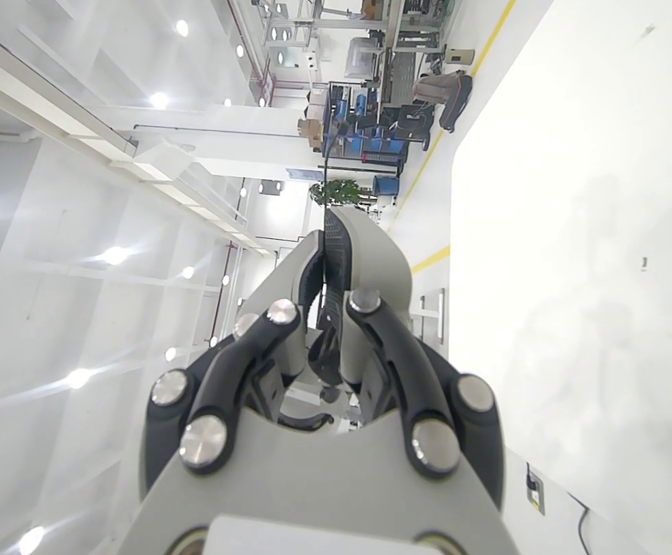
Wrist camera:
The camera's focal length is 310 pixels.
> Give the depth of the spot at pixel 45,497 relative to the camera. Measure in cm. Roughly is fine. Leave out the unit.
420
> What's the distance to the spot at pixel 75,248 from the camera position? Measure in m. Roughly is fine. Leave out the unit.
4.08
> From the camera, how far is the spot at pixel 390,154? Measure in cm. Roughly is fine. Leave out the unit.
546
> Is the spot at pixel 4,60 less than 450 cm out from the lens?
Yes.
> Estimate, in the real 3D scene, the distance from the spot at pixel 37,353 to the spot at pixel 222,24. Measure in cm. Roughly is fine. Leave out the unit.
668
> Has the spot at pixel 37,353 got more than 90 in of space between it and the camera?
Yes.
